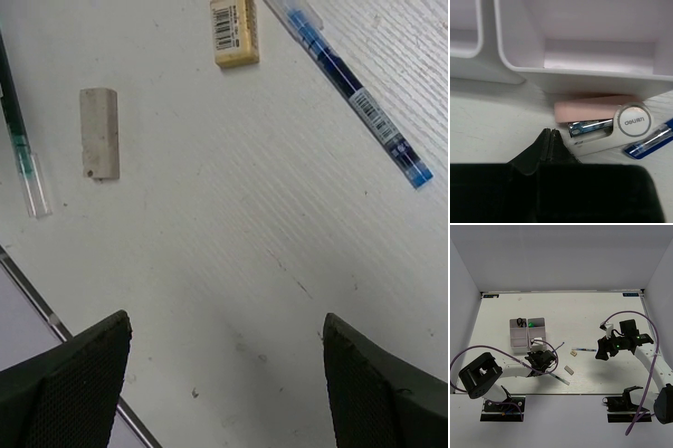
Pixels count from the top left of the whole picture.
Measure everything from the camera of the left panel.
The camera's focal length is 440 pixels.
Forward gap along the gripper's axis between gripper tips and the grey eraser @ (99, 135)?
roughly 15.6 cm
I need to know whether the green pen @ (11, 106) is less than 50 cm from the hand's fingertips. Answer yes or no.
yes
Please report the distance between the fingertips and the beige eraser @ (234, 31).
roughly 16.7 cm
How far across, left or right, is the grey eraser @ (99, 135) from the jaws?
8.4 cm to the left
